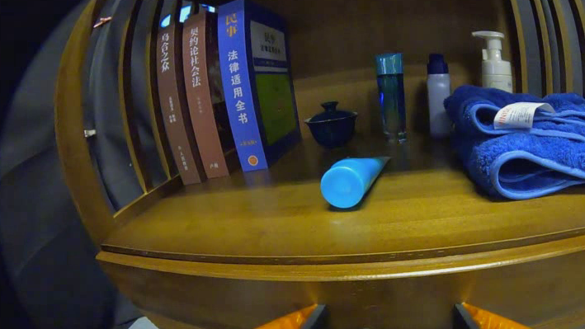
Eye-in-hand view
direct distance the blue tube near (352, 179)–the tall teal bottle near (390, 96): 228 mm
camera-to-blue tube near (352, 179) distance: 174 mm
the dark lidded teacup near (332, 124) camera depth: 339 mm
